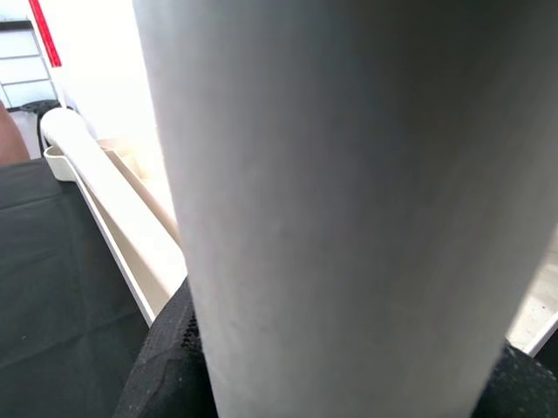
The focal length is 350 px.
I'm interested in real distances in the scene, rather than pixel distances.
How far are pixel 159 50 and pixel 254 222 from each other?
0.025 m

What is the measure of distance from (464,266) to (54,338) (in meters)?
0.332

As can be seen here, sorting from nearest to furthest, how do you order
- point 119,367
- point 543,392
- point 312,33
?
1. point 312,33
2. point 543,392
3. point 119,367

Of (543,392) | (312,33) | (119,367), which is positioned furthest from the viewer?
(119,367)

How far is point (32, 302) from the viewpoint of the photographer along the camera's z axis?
320 millimetres

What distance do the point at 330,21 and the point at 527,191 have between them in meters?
0.032

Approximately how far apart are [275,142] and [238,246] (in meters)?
0.016

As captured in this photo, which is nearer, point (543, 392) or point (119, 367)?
point (543, 392)

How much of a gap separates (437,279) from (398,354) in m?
0.014

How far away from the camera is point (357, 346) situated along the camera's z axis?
51 millimetres

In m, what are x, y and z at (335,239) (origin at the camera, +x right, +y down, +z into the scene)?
(0.007, 0.004, 0.044)

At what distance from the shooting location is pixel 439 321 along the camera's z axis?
0.165 feet

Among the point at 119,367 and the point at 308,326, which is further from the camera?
the point at 119,367

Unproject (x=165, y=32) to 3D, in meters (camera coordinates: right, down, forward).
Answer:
(-0.013, -0.021, 0.042)

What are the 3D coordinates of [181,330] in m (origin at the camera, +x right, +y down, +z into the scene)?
(-0.018, 0.023, 0.066)

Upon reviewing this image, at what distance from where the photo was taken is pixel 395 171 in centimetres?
4.1

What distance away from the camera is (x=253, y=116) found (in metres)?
0.040

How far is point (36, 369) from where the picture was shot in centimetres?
26.4

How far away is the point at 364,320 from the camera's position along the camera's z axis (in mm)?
49

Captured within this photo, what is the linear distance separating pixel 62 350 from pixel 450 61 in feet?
1.087

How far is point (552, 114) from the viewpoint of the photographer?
0.040 meters

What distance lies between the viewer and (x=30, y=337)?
287 millimetres

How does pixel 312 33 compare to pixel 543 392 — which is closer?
pixel 312 33
